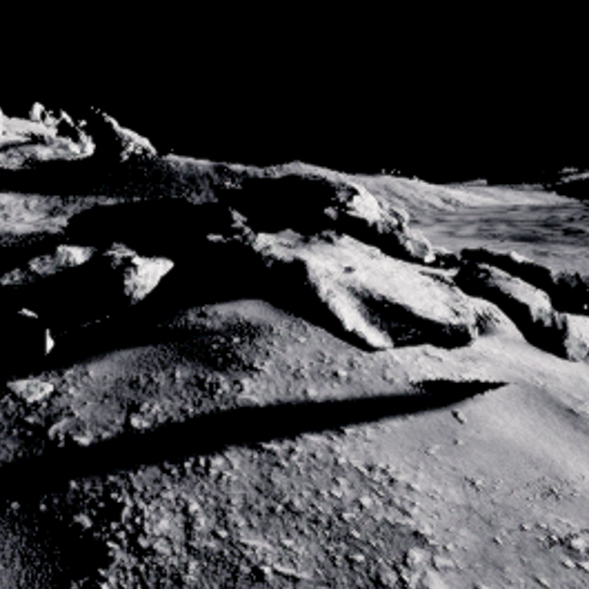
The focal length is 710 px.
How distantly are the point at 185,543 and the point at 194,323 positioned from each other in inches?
108

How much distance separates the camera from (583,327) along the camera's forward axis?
22.4 feet

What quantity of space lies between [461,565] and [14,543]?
206 cm

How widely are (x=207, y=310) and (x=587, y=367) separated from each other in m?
3.01

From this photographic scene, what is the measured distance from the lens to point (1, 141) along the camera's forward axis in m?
54.3

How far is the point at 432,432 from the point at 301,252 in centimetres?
156

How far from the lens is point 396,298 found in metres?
3.32

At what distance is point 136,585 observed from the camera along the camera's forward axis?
3.01 m

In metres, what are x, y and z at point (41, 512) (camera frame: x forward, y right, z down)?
(3.46, -1.30, 1.12)

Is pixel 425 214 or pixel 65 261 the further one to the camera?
pixel 425 214

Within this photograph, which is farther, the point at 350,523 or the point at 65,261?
the point at 65,261

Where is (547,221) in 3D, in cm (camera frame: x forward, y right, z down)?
(2067, 679, -196)

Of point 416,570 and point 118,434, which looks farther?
point 118,434

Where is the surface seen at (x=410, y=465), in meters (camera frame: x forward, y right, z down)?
(3.89, 0.59, 0.93)

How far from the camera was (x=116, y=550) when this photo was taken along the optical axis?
10.5ft

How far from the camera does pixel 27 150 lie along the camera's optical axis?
50663mm

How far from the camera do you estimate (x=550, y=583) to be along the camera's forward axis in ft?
10.1

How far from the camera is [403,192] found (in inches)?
1438

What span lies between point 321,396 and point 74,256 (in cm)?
225

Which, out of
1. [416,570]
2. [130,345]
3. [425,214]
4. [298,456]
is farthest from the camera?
[425,214]

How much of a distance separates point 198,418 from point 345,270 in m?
1.58

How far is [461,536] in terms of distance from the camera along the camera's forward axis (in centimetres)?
334

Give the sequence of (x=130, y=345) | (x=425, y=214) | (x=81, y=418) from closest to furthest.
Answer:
1. (x=81, y=418)
2. (x=130, y=345)
3. (x=425, y=214)
